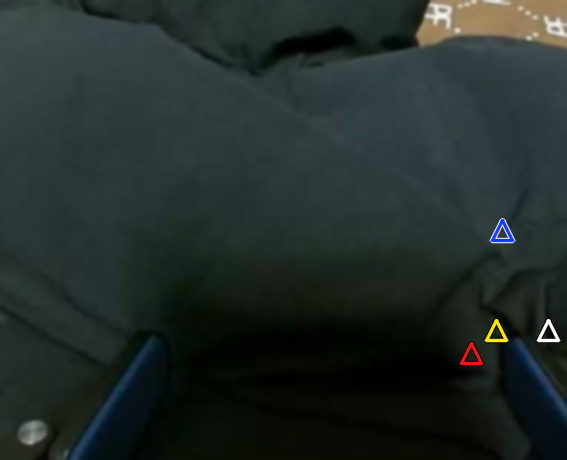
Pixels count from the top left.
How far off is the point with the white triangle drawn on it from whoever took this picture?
The distance between the camera and the point with the white triangle drawn on it comes out to 9.9 centimeters.

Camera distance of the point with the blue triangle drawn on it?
In camera coordinates, the point with the blue triangle drawn on it has a depth of 12.0 centimeters.

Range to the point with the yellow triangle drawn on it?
From the viewpoint of this photo, the point with the yellow triangle drawn on it is 10.3 centimeters away.

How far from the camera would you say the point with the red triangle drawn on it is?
The camera depth at the point with the red triangle drawn on it is 10.0 centimeters.

